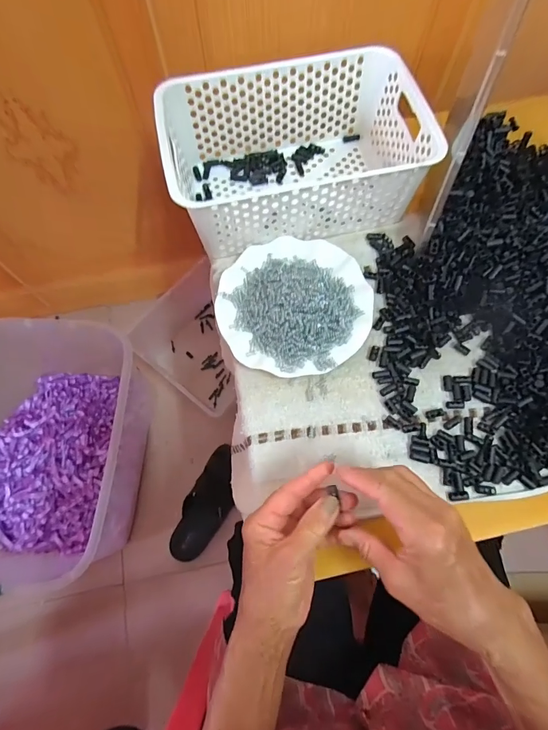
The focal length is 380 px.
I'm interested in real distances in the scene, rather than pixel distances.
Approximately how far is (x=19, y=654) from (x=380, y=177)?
119.2cm

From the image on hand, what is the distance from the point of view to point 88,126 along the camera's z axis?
0.595m

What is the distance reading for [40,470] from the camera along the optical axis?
2.598ft

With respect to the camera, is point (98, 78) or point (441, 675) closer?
point (441, 675)

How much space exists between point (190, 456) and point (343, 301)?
64.3 centimetres

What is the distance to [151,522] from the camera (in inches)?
33.75

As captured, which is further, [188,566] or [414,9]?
[188,566]

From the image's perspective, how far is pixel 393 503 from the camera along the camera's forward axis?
27.8 centimetres

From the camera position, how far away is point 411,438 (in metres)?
0.416

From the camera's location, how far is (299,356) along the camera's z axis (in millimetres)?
435

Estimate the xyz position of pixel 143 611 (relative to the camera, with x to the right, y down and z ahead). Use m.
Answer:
(-0.278, 0.526, 0.811)

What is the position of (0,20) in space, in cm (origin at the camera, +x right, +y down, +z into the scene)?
(-33.8, -42.6, 47.1)

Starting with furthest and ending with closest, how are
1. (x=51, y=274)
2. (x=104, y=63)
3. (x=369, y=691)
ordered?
(x=51, y=274)
(x=104, y=63)
(x=369, y=691)

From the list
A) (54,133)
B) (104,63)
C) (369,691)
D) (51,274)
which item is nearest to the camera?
(369,691)

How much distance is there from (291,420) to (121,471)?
569 millimetres

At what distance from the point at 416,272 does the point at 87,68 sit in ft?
1.714

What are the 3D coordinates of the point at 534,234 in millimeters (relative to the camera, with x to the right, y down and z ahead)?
(293, -147, 428)

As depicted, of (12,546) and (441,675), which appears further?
(12,546)

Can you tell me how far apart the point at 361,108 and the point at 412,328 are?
0.336 metres

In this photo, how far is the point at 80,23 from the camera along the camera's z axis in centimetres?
47.6

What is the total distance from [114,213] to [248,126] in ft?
1.249

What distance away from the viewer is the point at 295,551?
0.980 feet

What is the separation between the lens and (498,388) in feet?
1.410
